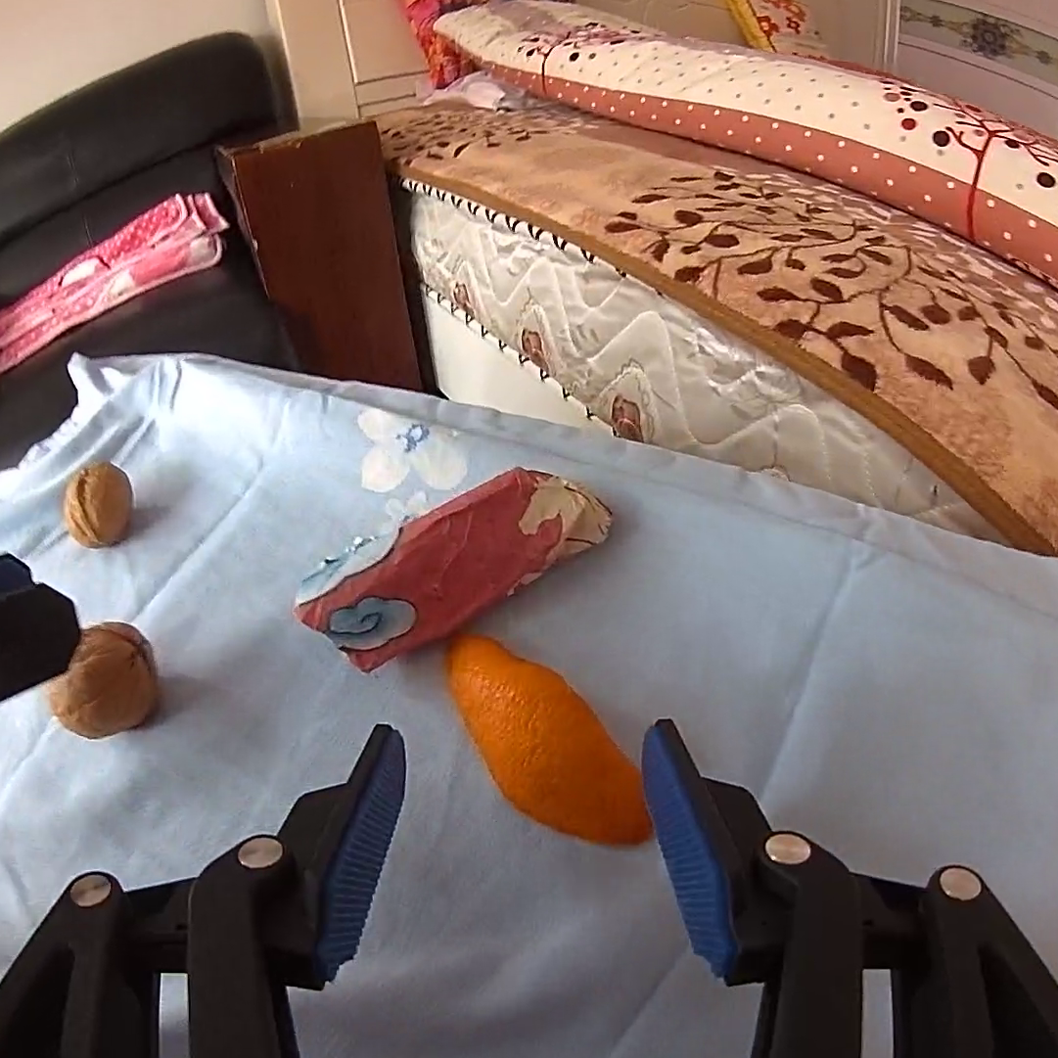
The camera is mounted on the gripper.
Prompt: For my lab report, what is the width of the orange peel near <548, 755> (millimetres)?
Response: About 30mm.

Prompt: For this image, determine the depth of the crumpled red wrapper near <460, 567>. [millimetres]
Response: About 164mm.

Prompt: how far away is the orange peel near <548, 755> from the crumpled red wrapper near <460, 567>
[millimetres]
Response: About 58mm.

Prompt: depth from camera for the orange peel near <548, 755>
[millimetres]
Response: About 134mm.

